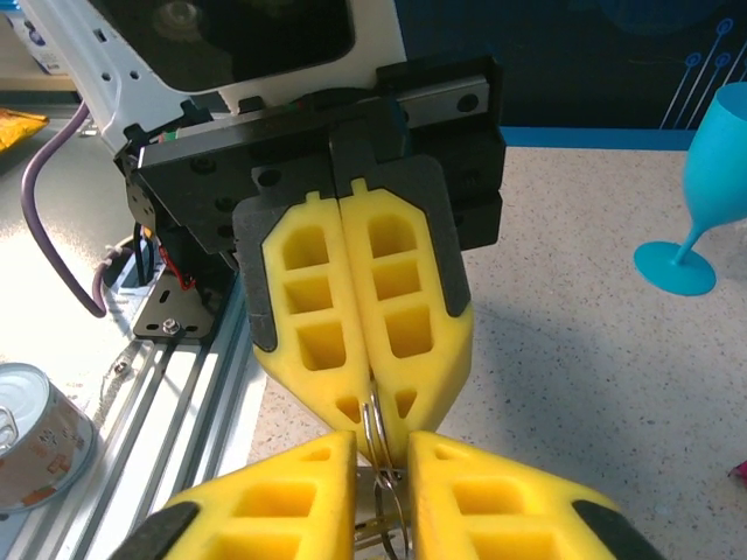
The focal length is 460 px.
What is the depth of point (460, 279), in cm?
10.7
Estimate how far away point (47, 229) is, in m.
0.51
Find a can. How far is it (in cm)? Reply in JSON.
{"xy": [48, 438], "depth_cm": 28.0}
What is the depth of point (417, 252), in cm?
10.8
